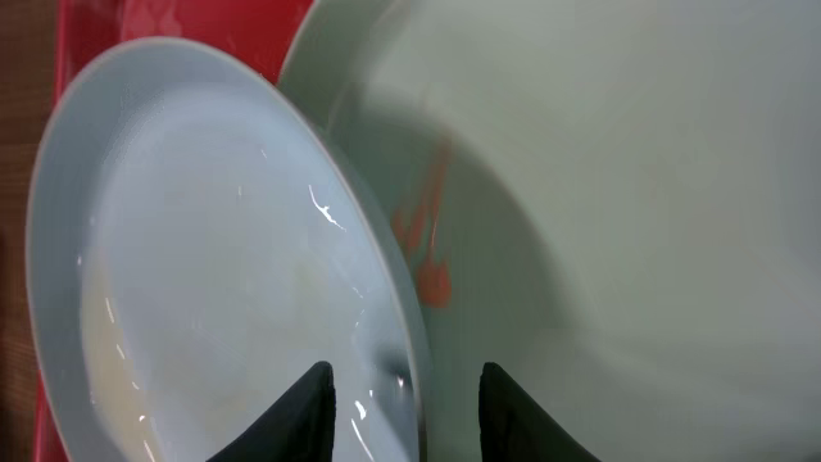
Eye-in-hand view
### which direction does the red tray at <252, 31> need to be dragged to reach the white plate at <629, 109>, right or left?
right

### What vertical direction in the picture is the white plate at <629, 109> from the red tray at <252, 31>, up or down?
down

